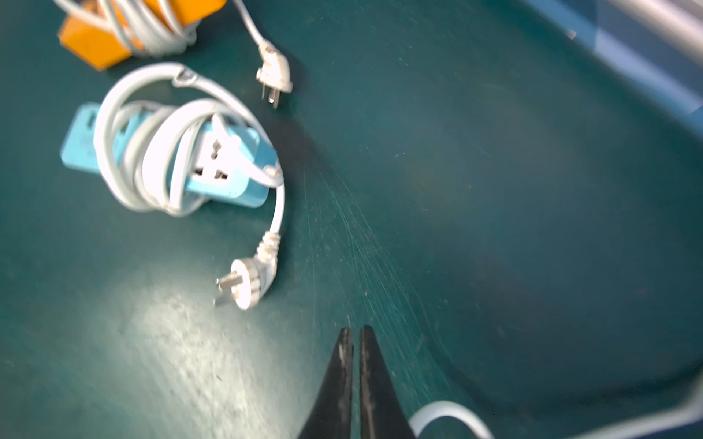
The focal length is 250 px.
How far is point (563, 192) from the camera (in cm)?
24.6
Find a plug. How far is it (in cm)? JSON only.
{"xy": [274, 72], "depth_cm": 24.1}
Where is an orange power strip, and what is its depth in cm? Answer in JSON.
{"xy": [93, 44], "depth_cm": 24.8}
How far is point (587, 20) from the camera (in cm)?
29.1
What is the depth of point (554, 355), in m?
0.20
